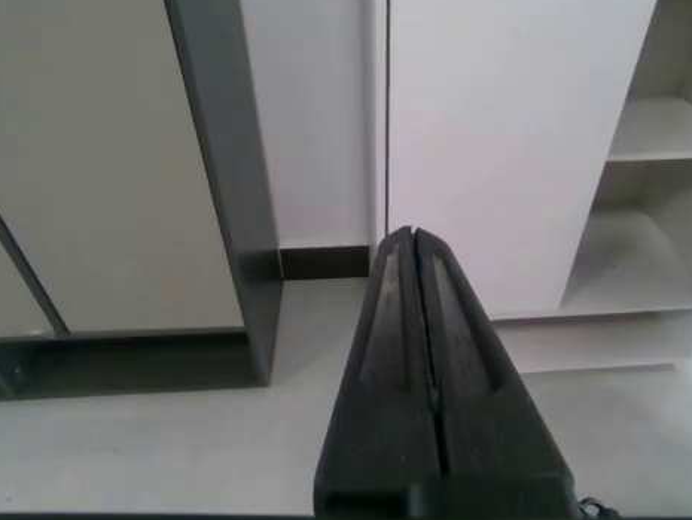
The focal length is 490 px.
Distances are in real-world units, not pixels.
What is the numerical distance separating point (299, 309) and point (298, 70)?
0.408 m

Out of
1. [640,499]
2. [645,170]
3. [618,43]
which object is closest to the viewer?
[618,43]

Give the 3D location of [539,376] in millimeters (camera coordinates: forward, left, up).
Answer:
(751, -307, -184)

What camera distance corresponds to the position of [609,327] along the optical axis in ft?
2.458

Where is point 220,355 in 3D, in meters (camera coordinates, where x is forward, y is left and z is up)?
(0.764, 0.192, -0.148)

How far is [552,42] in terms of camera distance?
450 mm

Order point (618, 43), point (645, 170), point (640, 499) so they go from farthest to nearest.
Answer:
point (645, 170), point (640, 499), point (618, 43)

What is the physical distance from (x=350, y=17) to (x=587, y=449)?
2.270ft

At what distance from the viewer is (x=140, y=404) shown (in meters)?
0.749

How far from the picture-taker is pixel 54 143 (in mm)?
507

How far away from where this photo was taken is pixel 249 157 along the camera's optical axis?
2.306 feet

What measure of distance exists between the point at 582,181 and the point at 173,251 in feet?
1.592

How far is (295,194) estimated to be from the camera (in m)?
0.859

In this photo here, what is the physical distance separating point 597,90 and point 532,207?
14.3cm

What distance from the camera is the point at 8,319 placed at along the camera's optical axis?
0.655 metres

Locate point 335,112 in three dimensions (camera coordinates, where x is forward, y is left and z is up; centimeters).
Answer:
(77.0, 1.5, 23.1)

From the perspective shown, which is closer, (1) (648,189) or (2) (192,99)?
(2) (192,99)

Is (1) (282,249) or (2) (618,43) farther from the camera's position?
(1) (282,249)

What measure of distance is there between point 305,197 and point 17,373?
516 millimetres

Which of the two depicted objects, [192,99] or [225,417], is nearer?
[192,99]

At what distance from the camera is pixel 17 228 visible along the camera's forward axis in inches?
22.36

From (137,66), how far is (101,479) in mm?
531

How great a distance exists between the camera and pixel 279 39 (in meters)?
0.704
